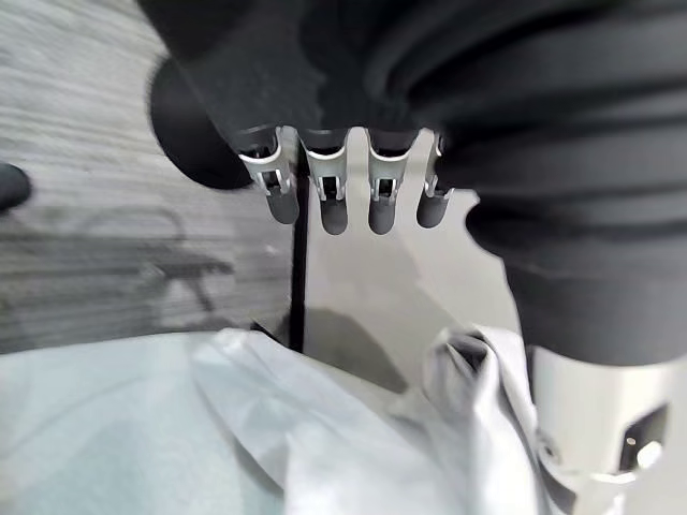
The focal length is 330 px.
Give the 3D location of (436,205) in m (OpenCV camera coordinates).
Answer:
(0.042, -0.035, 0.165)

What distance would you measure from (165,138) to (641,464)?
71.9 centimetres

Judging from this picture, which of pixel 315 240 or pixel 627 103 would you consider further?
pixel 315 240

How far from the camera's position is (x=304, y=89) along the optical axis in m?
0.072

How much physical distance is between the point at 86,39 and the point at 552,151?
0.701m

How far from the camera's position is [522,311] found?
3.08 inches

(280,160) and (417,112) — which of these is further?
(280,160)

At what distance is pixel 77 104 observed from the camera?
19.83 inches

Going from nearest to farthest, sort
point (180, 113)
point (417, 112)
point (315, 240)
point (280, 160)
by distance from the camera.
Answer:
point (417, 112) < point (280, 160) < point (180, 113) < point (315, 240)

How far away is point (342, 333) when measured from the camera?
0.836m

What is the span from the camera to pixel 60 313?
1.746 feet

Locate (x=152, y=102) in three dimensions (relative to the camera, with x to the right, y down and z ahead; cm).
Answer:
(-33.9, -29.8, 57.5)

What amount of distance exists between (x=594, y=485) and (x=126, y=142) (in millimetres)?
700

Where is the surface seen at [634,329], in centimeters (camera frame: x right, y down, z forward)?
(5.4, 1.0, 6.4)

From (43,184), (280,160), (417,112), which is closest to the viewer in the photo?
(417,112)

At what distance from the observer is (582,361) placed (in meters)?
0.073

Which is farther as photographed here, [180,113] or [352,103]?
[180,113]

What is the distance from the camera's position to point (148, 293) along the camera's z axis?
2.063 feet

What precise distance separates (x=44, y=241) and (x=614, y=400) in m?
0.678

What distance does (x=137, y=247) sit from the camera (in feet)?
1.973

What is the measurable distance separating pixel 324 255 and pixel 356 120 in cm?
78.2

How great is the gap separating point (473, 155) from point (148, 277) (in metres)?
0.689

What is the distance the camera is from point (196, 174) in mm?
654
